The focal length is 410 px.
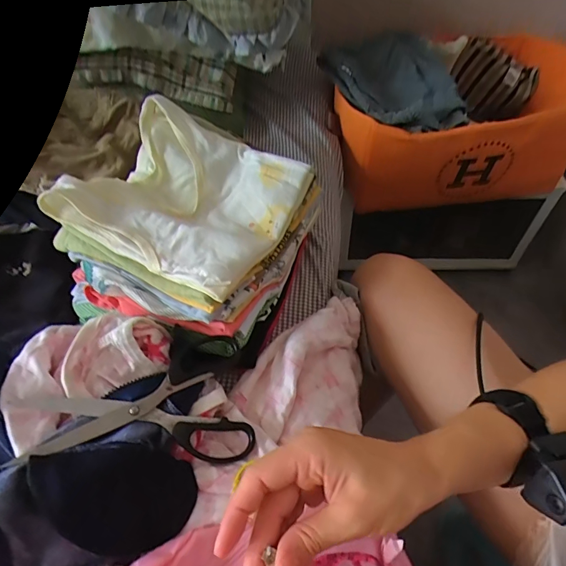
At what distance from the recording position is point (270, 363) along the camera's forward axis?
1.413 feet

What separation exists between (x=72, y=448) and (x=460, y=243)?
0.924m

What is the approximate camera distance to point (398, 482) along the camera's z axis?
0.251m

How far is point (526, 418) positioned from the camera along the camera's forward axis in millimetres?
303

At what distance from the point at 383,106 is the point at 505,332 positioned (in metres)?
0.798

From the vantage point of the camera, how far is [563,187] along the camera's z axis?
2.973ft

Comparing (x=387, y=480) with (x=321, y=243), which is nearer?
(x=387, y=480)

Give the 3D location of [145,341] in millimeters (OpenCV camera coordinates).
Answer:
(-131, 56, 388)

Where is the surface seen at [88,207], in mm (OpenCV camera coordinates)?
(-190, -74, 397)

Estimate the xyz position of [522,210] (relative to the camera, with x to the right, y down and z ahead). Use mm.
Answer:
(545, -164, 925)

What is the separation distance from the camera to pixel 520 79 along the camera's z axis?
107.7cm

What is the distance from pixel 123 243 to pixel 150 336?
0.304 feet

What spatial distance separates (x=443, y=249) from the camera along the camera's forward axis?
3.303 feet

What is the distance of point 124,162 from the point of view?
51.3 centimetres

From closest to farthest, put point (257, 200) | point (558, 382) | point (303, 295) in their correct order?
point (558, 382)
point (257, 200)
point (303, 295)

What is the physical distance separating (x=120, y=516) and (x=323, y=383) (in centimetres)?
21.6

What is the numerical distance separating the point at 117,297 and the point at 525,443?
37.6cm

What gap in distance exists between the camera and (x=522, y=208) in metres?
0.919

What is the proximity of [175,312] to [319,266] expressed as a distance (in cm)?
21.0

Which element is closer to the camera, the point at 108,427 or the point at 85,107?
the point at 108,427

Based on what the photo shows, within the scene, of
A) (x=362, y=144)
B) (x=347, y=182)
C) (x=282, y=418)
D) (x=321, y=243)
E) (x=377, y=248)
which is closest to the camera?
(x=282, y=418)

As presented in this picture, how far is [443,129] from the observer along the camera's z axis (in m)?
0.647
